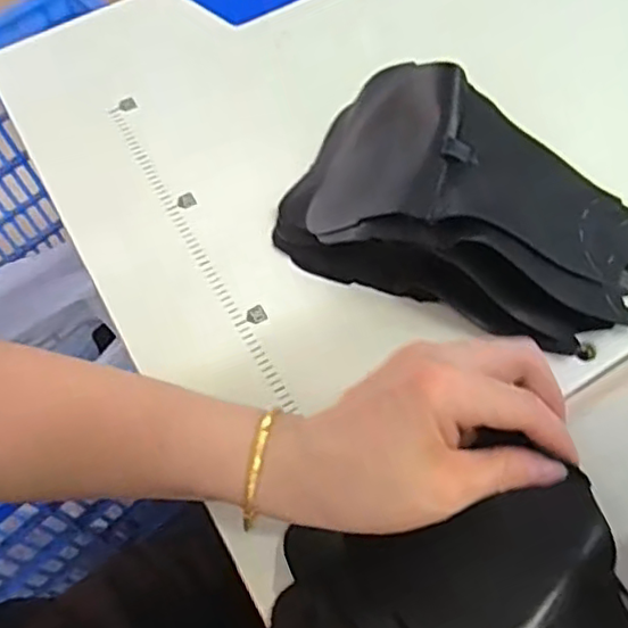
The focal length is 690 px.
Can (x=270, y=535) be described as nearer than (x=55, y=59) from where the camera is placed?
Yes

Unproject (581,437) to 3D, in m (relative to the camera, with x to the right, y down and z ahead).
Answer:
(0.136, 0.063, 0.336)

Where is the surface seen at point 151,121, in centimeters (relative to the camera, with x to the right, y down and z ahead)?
(-11.1, -13.3, 51.0)

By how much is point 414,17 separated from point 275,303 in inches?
10.72

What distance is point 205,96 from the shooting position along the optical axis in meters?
0.51

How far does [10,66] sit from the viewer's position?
0.54 m

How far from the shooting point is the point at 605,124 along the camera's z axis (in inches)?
20.85

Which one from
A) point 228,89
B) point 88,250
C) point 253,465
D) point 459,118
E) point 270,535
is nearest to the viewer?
point 253,465

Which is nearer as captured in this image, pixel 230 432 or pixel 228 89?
pixel 230 432

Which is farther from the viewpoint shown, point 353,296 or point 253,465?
point 353,296

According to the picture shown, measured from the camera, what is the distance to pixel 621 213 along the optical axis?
416 millimetres

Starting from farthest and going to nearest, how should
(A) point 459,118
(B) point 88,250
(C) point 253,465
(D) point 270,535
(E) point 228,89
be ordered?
(E) point 228,89 → (B) point 88,250 → (A) point 459,118 → (D) point 270,535 → (C) point 253,465

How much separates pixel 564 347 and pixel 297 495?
0.17 m

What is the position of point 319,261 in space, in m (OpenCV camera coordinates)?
(0.004, -0.031, 0.419)

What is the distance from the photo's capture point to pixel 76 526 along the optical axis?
67.3 centimetres

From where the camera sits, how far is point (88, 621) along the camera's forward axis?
454mm

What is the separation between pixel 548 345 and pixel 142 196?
27.4 cm

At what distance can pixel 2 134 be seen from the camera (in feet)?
2.89

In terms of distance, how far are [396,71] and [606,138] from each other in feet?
0.64

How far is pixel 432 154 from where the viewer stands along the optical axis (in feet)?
1.28

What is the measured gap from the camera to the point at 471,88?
415 millimetres

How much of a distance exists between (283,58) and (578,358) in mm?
313

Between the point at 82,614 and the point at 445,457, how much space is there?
0.31 m
